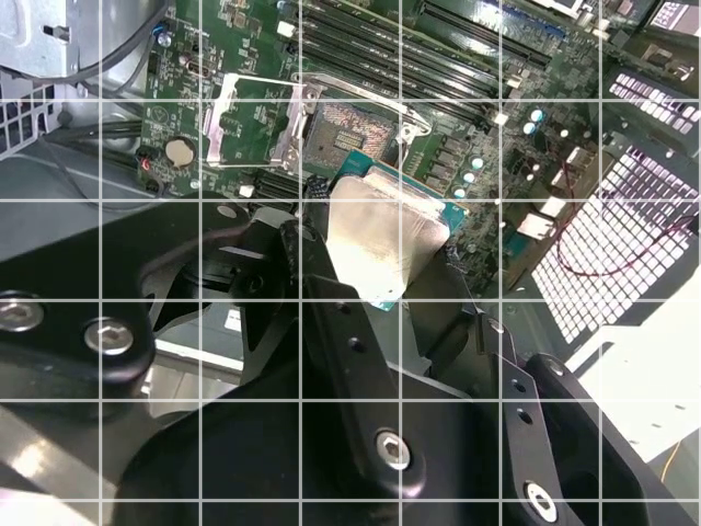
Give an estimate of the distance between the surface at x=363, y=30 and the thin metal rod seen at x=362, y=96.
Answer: 4.1 cm
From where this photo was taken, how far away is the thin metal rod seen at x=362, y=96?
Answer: 29.3 cm
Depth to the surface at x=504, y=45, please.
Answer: 27.1 cm
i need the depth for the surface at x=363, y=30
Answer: 26.9 cm
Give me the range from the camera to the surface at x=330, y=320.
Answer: 8.1 cm
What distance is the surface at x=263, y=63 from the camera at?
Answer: 28.4 cm
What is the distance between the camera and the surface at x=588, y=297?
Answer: 26.7 cm
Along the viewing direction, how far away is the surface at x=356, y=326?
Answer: 8.3 cm
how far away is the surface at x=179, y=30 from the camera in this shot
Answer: 27.3 cm
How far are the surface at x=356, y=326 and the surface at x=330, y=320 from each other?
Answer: 0.6 cm
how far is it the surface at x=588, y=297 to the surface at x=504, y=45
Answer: 16.6 cm
